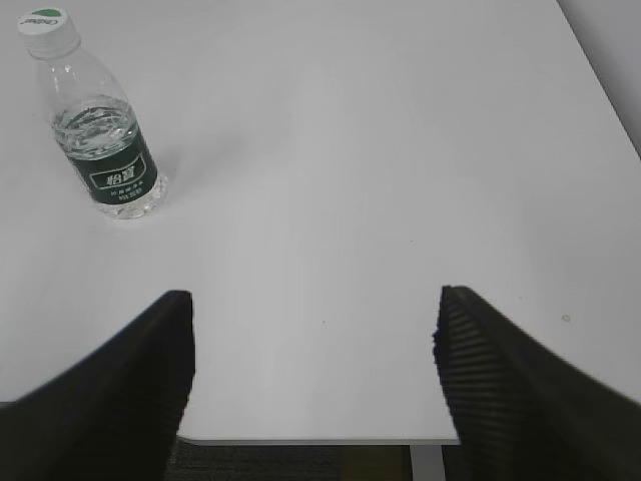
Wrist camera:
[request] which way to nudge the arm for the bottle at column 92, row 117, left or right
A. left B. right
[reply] A
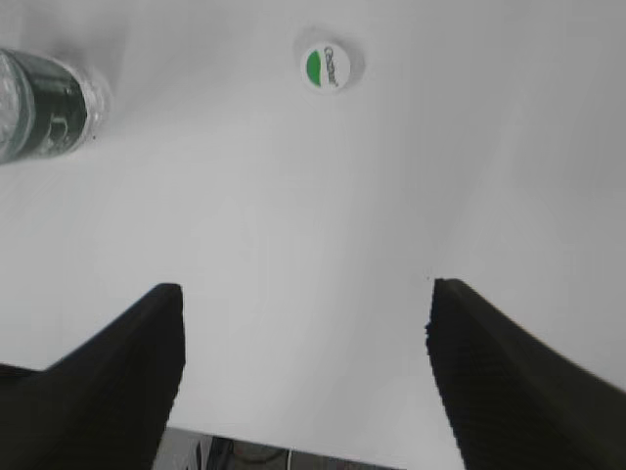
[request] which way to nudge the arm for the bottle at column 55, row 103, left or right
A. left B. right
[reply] A
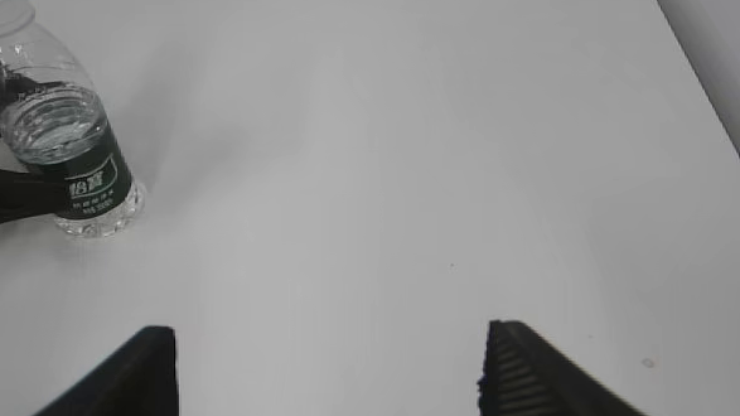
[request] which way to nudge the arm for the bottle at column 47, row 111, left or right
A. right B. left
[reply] B
